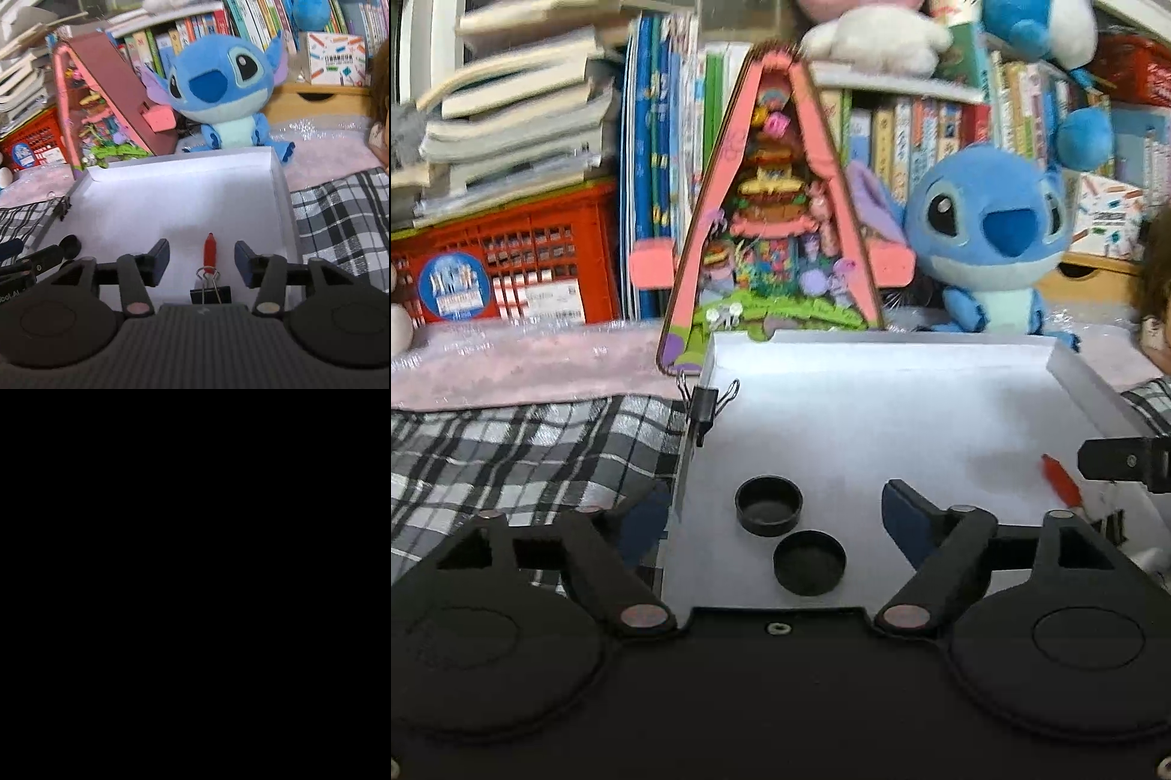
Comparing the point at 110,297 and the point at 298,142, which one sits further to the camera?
the point at 298,142

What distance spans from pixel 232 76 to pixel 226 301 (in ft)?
0.753

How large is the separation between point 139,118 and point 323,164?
276 mm

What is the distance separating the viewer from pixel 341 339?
0.120 feet

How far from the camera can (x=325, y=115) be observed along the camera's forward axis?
328 mm

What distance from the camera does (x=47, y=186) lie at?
1.294 ft

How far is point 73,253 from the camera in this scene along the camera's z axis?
240 millimetres

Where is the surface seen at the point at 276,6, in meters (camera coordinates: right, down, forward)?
(0.143, -0.340, 0.275)

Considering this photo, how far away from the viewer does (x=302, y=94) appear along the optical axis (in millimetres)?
322

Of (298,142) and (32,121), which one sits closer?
(298,142)

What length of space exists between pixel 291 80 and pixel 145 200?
1.028ft

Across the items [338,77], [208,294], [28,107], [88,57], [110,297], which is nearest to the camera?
[208,294]

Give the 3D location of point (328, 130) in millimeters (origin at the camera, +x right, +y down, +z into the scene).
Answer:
(231, -110, 323)

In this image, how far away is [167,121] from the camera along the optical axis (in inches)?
12.60

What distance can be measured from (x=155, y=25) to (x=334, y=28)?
338 millimetres

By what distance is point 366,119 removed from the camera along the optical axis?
0.304m

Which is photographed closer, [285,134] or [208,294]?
[208,294]

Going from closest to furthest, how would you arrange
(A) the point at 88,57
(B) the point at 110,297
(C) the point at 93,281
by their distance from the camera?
(C) the point at 93,281, (B) the point at 110,297, (A) the point at 88,57

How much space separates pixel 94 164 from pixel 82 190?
0.159 feet

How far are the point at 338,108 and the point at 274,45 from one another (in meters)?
0.167

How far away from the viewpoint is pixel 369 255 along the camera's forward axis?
0.495 ft

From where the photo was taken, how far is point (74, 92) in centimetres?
27.5

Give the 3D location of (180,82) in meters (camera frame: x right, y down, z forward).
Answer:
(-0.018, -0.138, 0.253)
